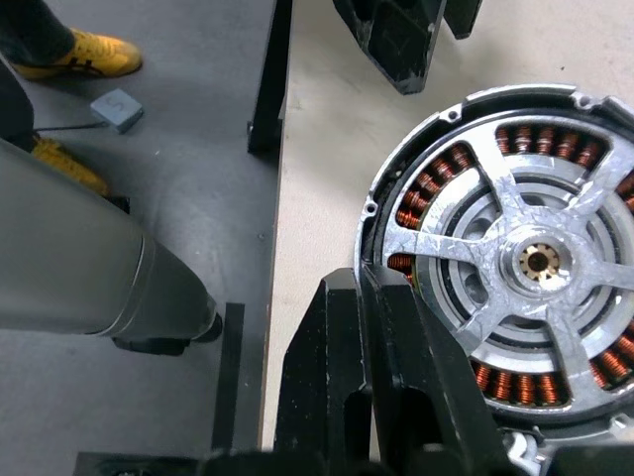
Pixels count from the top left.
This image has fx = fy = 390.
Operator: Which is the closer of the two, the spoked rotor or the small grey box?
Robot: the spoked rotor
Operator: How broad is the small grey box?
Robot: approx. 8.8 centimetres
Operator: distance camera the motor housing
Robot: approx. 11.0 centimetres
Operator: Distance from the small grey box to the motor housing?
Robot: approx. 87.4 centimetres
